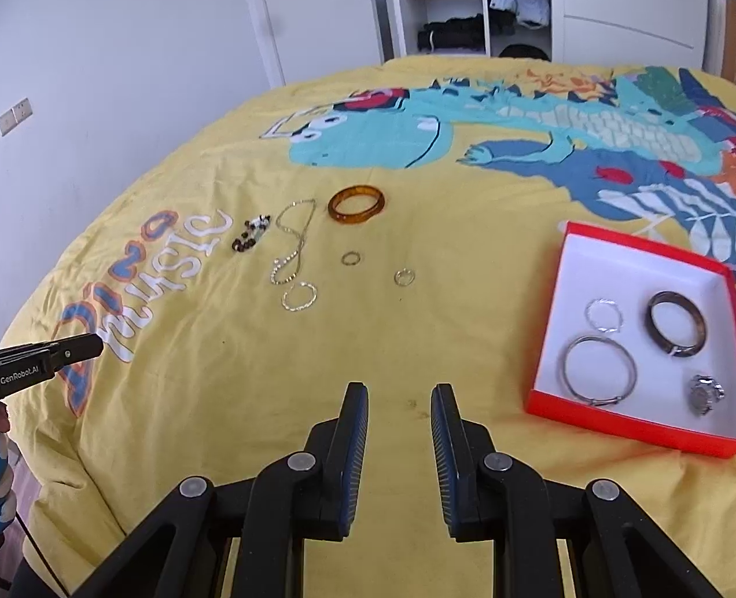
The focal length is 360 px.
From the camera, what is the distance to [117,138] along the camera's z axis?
50.61 inches

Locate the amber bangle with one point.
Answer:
(356, 204)

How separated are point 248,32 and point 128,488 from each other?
2606 mm

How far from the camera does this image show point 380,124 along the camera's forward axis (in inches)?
26.17

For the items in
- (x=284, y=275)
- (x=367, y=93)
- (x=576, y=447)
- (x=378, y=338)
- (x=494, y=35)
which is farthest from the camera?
(x=494, y=35)

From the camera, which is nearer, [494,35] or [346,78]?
[346,78]

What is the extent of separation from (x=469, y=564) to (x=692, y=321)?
0.995 feet

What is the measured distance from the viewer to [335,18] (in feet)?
5.341

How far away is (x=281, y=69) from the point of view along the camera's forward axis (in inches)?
82.34

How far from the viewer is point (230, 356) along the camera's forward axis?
335 millimetres

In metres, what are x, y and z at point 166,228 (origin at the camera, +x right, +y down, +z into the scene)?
(-0.352, -0.120, 0.541)

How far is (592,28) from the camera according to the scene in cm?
92.0

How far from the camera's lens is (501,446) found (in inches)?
9.01

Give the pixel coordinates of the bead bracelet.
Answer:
(252, 234)

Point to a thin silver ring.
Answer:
[603,315]

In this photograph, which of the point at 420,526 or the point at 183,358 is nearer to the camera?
the point at 420,526

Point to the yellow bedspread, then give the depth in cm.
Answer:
(449, 314), 32.0 cm

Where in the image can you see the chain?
(293, 260)

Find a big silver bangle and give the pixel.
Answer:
(600,370)

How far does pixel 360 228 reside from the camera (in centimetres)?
43.5

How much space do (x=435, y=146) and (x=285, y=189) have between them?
25.6cm

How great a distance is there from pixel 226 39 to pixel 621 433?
100.56 inches

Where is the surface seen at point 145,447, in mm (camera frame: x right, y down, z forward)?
(-217, 139, 273)
